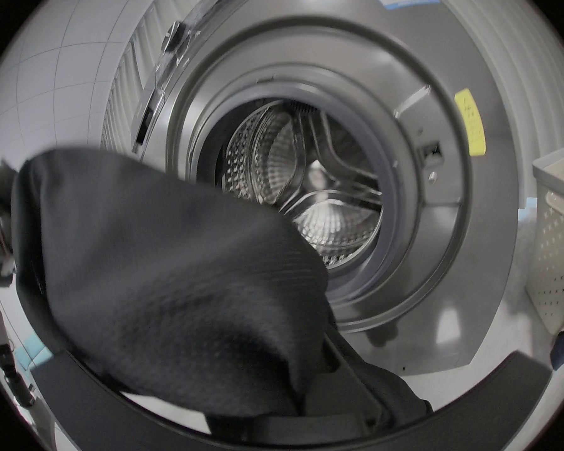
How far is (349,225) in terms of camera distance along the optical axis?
1.546 feet

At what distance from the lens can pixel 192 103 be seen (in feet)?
0.643

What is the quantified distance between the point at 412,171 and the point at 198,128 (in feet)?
0.909

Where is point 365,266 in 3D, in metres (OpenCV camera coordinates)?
(0.103, 0.051, 0.183)

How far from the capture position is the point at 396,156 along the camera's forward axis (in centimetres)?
12.2

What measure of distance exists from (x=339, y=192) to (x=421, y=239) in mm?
324

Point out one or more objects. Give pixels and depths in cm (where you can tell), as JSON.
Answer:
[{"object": "cloth", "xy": [174, 284]}, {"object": "steel drum", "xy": [312, 184], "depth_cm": 47.2}]

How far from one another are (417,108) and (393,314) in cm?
25.1

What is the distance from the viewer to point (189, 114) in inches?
8.20

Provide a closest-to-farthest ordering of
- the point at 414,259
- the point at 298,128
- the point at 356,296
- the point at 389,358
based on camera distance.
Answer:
the point at 414,259 < the point at 356,296 < the point at 389,358 < the point at 298,128

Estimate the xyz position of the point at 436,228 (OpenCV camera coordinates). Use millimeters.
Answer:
(158, 4, 127)

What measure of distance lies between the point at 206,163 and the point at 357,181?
1.196ft

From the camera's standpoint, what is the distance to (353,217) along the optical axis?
46.0 cm

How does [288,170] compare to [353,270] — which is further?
[288,170]

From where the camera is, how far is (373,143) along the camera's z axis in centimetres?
12.5

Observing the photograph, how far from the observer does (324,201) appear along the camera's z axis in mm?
481

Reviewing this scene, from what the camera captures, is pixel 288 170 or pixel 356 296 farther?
pixel 288 170

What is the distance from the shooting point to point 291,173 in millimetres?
490
